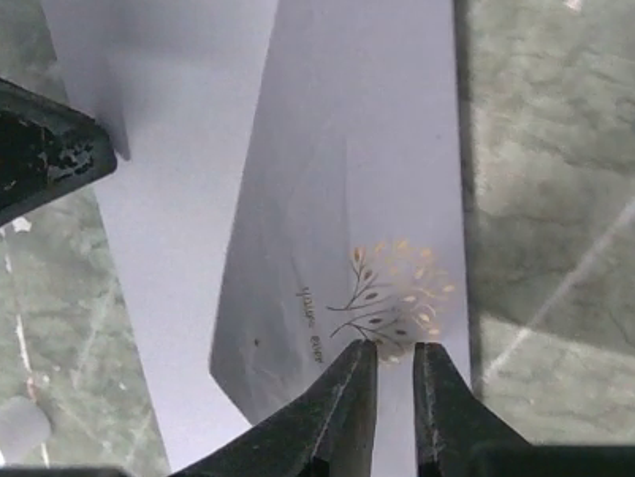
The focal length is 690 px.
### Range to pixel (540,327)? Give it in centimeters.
15.2 cm from the camera.

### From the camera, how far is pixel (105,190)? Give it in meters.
0.204 m from the camera.

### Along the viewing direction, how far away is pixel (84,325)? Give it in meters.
It's about 0.234 m away.

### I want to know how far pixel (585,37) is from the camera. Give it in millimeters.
Looks like 125 mm.

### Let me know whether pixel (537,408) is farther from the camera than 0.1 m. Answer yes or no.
Yes.

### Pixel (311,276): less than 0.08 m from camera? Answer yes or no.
No.

